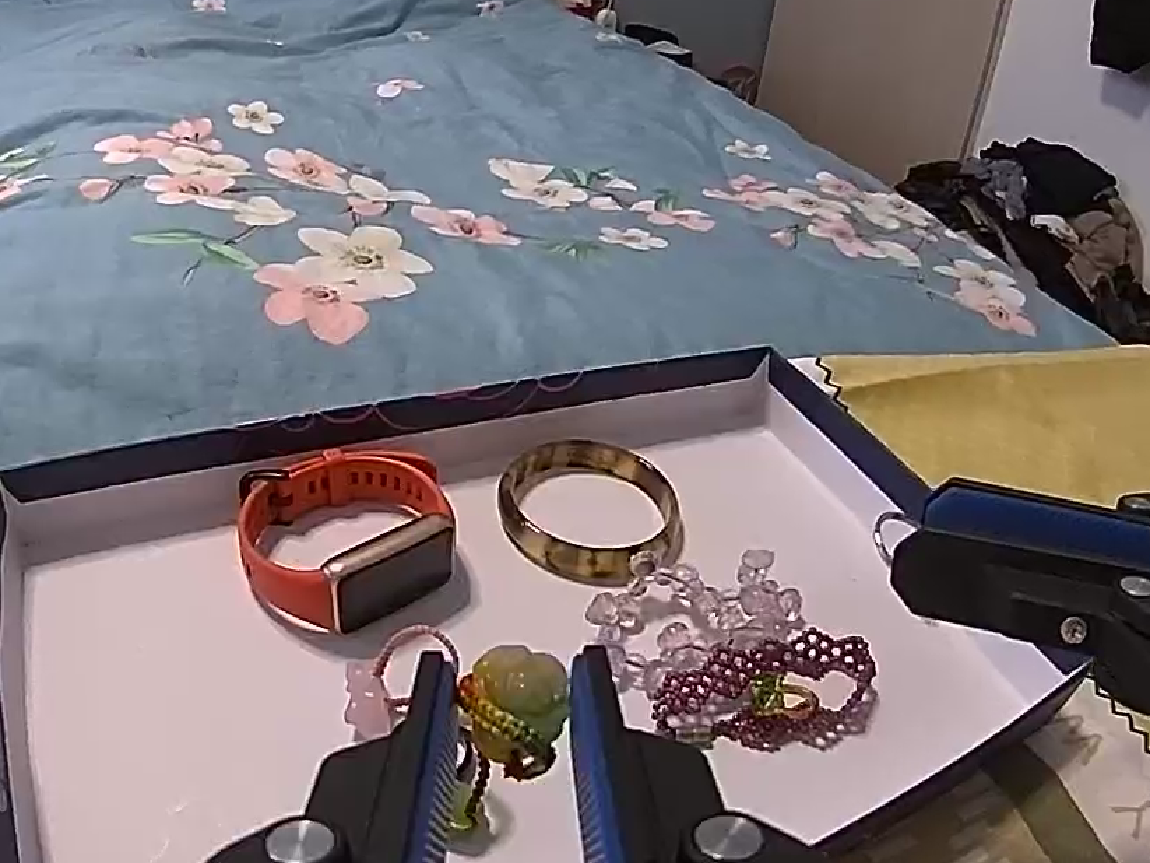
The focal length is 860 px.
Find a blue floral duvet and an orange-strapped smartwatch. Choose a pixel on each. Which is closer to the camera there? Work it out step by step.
Blue floral duvet: at (116, 195), depth ≈ 56.5 cm
Orange-strapped smartwatch: at (396, 567), depth ≈ 24.1 cm
Compare the depths: 24.1 < 56.5
Closer: orange-strapped smartwatch
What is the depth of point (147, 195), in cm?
57.0
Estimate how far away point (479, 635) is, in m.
0.248
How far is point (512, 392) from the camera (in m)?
0.304
